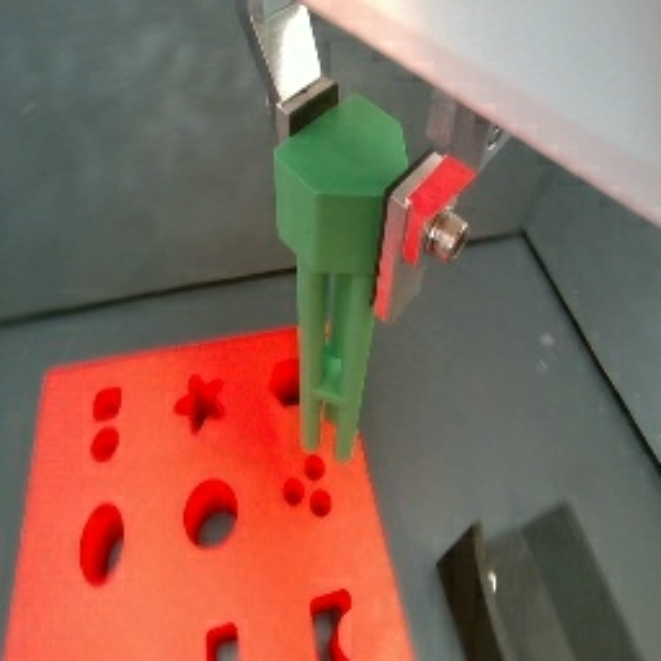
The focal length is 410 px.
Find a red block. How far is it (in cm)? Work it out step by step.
Location: (135, 458)
Opposite edges: (29, 495), (373, 495)
Size in the image = 373 - 29 = 344 px
True size ~ 23.0 cm
Depth = focal length * true size / size in the image = 410 * 23.0 / 344 = 27.4 cm
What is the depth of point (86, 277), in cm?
38.7
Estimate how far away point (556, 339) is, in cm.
43.4
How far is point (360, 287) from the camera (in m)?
0.14
